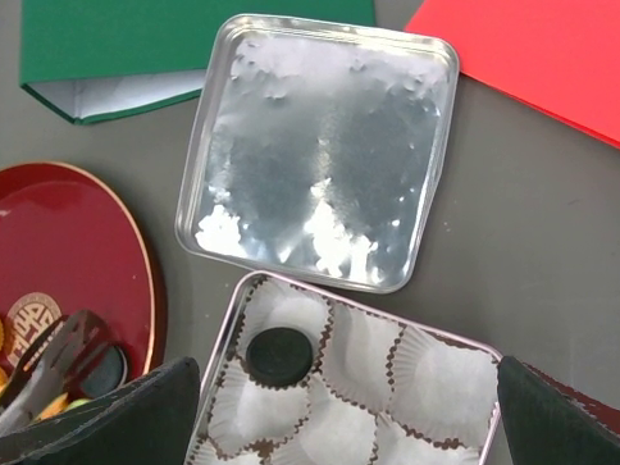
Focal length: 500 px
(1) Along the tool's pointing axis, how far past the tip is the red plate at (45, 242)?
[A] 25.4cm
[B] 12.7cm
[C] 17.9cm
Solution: [A]
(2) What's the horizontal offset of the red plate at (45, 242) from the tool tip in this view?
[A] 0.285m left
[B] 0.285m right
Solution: [A]
